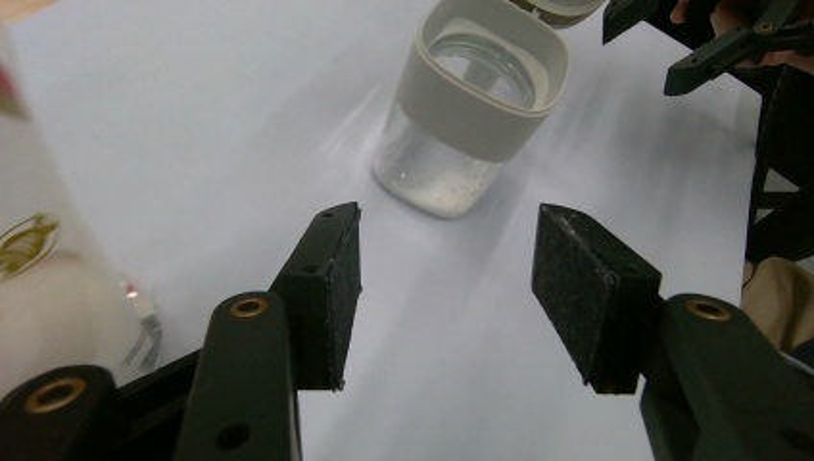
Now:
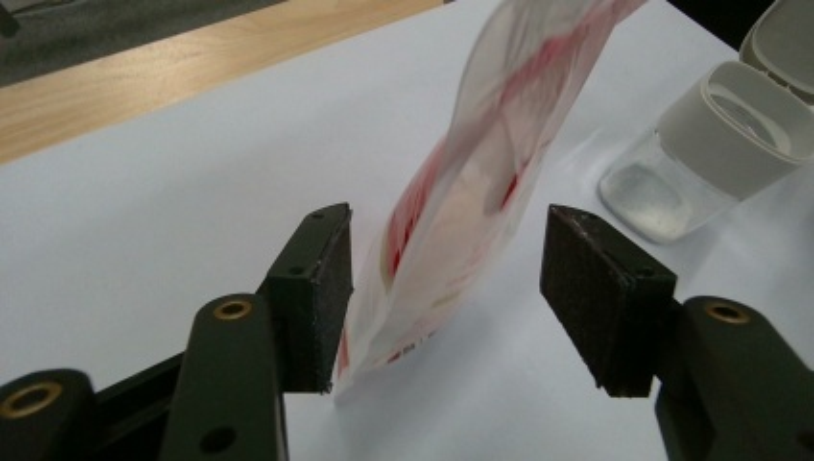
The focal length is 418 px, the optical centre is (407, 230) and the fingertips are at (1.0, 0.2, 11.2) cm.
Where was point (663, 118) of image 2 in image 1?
[400, 85]
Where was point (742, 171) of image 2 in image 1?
[493, 133]
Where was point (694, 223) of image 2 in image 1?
[472, 193]
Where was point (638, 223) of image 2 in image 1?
[419, 201]
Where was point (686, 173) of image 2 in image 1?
[442, 145]
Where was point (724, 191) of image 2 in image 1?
[482, 159]
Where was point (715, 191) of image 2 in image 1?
[474, 159]
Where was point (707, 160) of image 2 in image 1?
[450, 127]
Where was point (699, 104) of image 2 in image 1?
[425, 68]
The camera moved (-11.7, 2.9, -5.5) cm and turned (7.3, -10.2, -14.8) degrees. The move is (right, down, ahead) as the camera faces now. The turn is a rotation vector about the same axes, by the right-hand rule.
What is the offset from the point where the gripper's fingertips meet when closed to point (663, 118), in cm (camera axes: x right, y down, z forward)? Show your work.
Same point in image 1: (400, 85)
Lens distortion: small
Without the rotation = (400, 85) rotated by (-7.3, 10.2, 14.8) degrees = (503, 152)
Disparity in x = 503 - 663 = -160 px
Pixels from centre = 503 - 407 = 96 px
Depth = (focal length × move right - pixels from centre × move ahead) / disparity = (418 × (-11.7) - 96 × (-5.5)) / (-160) = (-4890.6 - (-528)) / (-160) = -4362.6 / (-160) = 27.3 cm
Right of the camera ≈ 16.9 cm
Down from the camera ≈ -7.4 cm
Offset = (right, down, depth) - fingertips = (16.9, -7.4, 27.3) - (1.0, 0.2, 11.2) = (15.9, -7.6, 16.1) cm
Between the fingers? no
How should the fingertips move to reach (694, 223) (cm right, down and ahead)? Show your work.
Same point in image 1: (472, 193)
Lens distortion: small
Without the rotation = (472, 193) rotated by (-7.3, 10.2, 14.8) degrees = (551, 274)
Disparity in x = 551 - 694 = -143 px
Pixels from centre = 551 - 407 = 144 px
Depth = (focal length × move right - pixels from centre × move ahead) / disparity = (418 × (-11.7) - 144 × (-5.5)) / (-143) = (-4890.6 - (-792)) / (-143) = -4098.6 / (-143) = 28.7 cm
Right of the camera ≈ 19.9 cm
Down from the camera ≈ -0.5 cm
Offset = (right, down, depth) - fingertips = (19.9, -0.5, 28.7) - (1.0, 0.2, 11.2) = (18.9, -0.7, 17.5) cm
Between the fingers? no
